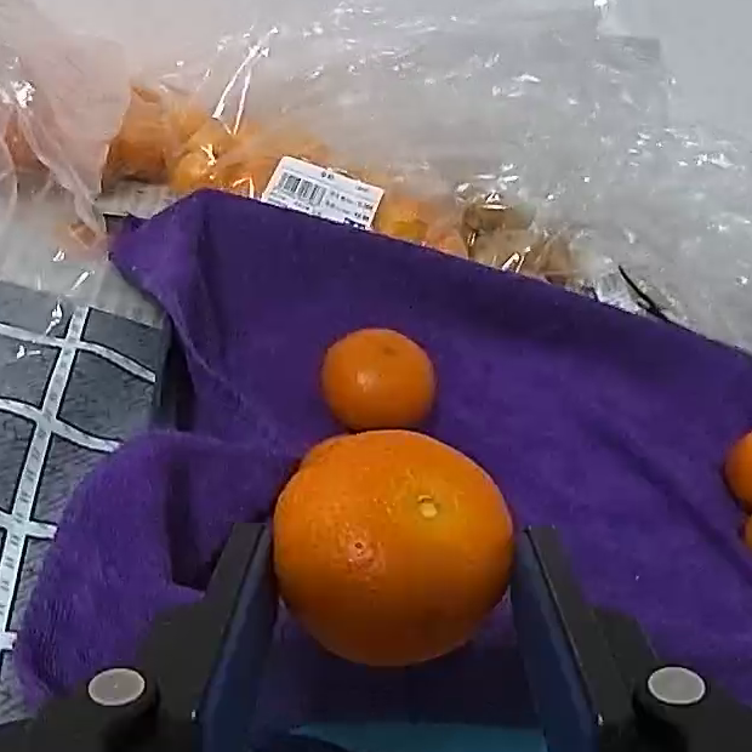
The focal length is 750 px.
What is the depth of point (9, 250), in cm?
26.6
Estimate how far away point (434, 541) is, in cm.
10.8
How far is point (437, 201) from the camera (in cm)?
42.3
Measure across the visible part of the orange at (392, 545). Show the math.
Real span ≈ 3.8 cm
Edges: (392, 431), (392, 666)
Span in the image = 666 − 431 = 235 px
